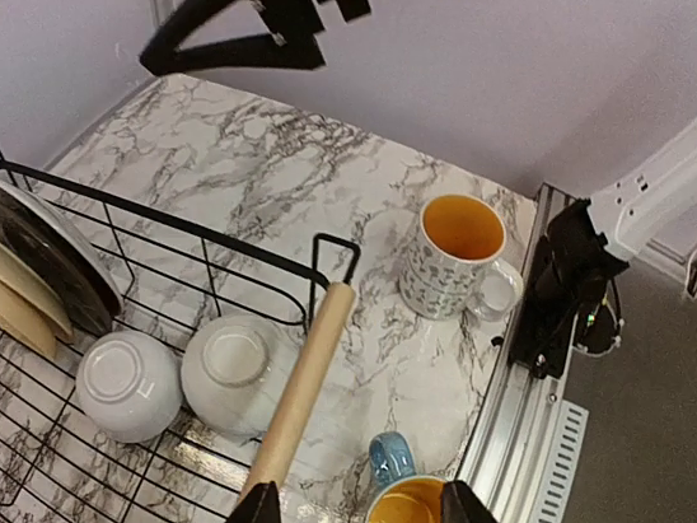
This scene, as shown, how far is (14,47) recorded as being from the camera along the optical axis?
0.435m

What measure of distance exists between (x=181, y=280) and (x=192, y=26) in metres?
0.374

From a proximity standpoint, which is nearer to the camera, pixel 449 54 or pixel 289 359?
pixel 289 359

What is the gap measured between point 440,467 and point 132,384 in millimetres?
297

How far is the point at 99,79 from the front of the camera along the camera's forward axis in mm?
616

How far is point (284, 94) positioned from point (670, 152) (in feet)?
1.957

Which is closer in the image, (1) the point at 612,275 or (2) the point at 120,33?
(1) the point at 612,275

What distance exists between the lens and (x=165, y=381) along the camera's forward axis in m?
0.351

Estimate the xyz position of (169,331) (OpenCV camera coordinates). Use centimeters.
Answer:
(-19.6, 7.5, 43.9)

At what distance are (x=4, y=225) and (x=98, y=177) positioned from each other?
0.311 metres

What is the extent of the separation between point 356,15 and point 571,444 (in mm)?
450

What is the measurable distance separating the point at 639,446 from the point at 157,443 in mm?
527

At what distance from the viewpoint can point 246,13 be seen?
0.616 metres

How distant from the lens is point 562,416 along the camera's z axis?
41.4 cm

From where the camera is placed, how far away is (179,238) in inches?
20.04

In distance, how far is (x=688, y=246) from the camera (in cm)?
54.5

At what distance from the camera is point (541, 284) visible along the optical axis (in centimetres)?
46.2

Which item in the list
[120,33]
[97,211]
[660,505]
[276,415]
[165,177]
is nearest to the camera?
[276,415]

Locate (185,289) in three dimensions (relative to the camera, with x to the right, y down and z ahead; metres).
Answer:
(-0.188, 0.031, 0.469)

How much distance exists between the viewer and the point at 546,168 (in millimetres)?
600

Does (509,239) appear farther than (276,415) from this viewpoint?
Yes

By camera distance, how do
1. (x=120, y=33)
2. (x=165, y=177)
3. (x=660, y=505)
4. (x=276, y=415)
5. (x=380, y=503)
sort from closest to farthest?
(x=276, y=415) < (x=380, y=503) < (x=660, y=505) < (x=165, y=177) < (x=120, y=33)

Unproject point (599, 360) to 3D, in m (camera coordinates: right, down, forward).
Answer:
(0.308, 0.119, 0.456)
